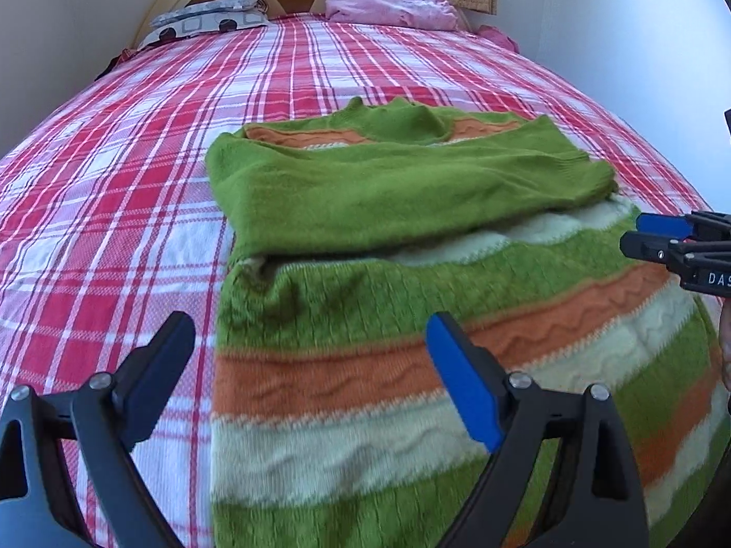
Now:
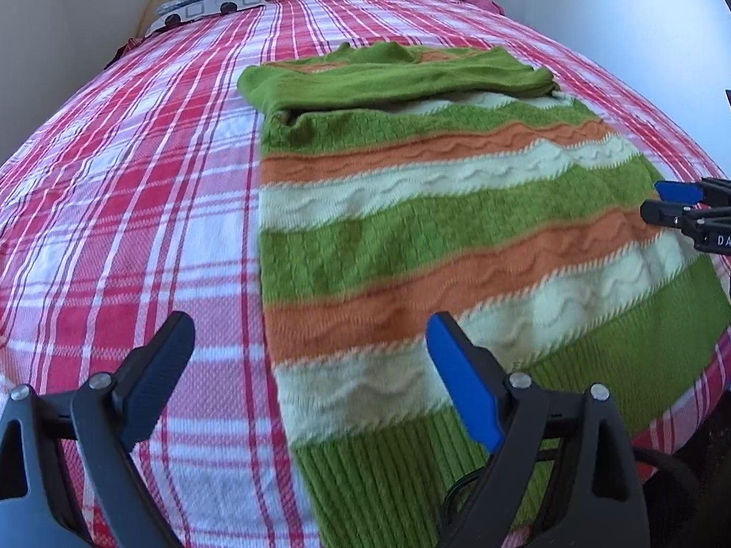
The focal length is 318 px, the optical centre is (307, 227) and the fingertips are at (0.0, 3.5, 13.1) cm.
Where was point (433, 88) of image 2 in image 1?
[486, 216]
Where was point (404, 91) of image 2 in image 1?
[445, 221]
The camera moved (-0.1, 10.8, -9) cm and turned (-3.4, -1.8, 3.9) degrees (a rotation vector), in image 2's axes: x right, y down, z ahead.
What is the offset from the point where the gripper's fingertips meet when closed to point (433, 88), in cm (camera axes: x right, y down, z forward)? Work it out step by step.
Same point in image 1: (486, 216)
Lens distortion: too large to triangulate
Depth by eye ≈ 27.0 cm
Right of the camera ≈ 12.2 cm
Down from the camera ≈ -13.5 cm
Offset = (right, down, depth) − fingertips = (12.2, -13.5, 27.0) − (0.0, 3.5, 13.1) = (12.2, -17.0, 13.9) cm
Between the fingers? no
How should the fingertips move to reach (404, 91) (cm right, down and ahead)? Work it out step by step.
Same point in image 1: (445, 221)
Lens distortion: too large to triangulate
Depth by eye ≈ 27.4 cm
Right of the camera ≈ 9.2 cm
Down from the camera ≈ -13.1 cm
Offset = (right, down, depth) − fingertips = (9.2, -13.1, 27.4) − (0.0, 3.5, 13.1) = (9.2, -16.6, 14.3) cm
Between the fingers? no
